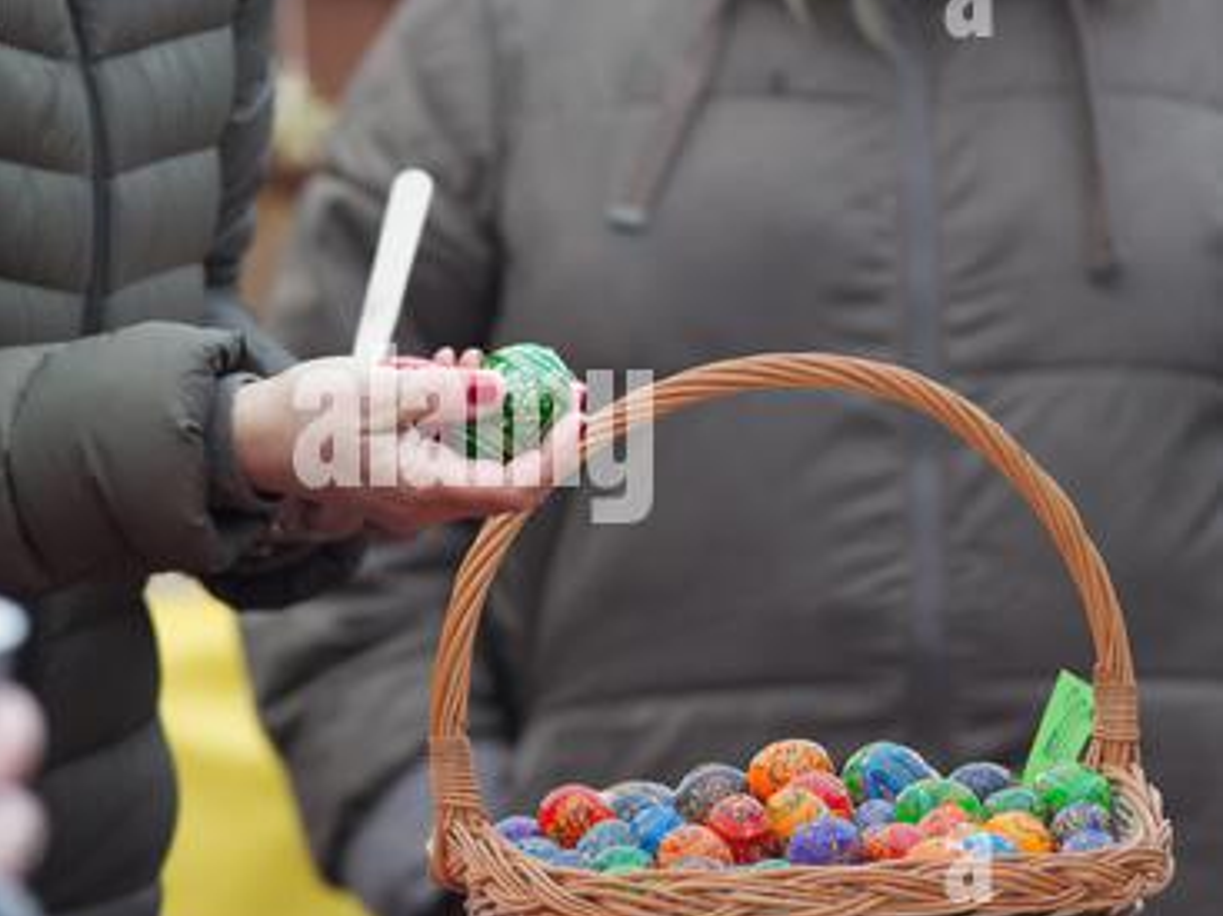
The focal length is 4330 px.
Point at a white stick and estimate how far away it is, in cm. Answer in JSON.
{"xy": [394, 264], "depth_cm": 217.3}
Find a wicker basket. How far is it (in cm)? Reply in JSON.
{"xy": [804, 891], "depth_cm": 209.6}
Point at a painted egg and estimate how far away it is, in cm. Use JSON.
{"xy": [521, 404], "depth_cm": 215.1}
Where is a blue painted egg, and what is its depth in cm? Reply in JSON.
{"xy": [884, 771], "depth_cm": 232.3}
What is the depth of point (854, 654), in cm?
301.0
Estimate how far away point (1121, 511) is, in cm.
301.6
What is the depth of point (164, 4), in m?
2.39
